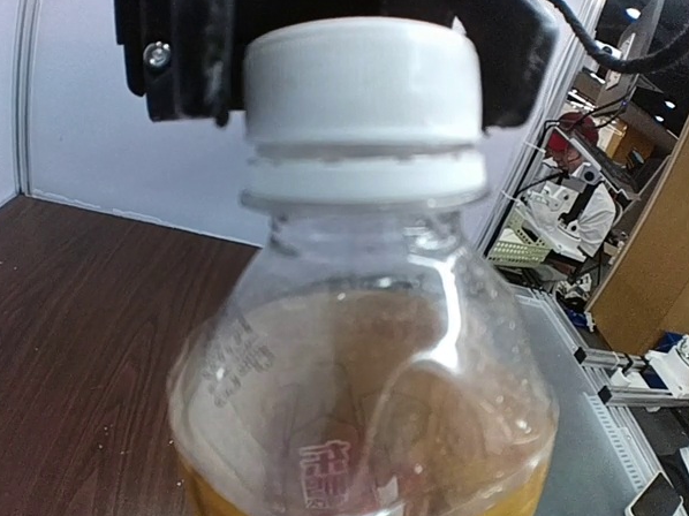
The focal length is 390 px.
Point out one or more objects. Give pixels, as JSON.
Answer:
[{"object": "white cap", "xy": [363, 84]}]

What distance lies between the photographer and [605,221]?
1216 millimetres

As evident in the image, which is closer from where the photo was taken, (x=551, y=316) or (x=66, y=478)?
(x=66, y=478)

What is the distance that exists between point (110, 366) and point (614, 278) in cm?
321.0

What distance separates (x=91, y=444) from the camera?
0.302 m

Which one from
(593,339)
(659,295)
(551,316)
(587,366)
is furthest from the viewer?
(593,339)

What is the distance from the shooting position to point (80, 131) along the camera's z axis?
0.617m

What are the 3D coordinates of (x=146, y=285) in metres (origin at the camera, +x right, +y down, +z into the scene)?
(-0.297, 0.038, 0.531)

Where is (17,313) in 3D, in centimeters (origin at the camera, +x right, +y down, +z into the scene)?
(-44.0, 7.0, 39.1)

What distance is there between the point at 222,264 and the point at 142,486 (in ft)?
1.329

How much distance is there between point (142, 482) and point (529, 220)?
3.959 ft

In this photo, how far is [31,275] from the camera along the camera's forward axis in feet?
1.489

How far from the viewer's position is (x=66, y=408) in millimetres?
322

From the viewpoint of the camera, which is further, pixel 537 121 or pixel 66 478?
pixel 537 121

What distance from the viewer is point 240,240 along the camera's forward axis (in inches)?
28.60

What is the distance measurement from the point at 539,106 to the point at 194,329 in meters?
0.710

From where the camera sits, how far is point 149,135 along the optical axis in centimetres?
63.5

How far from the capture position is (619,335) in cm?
231.9
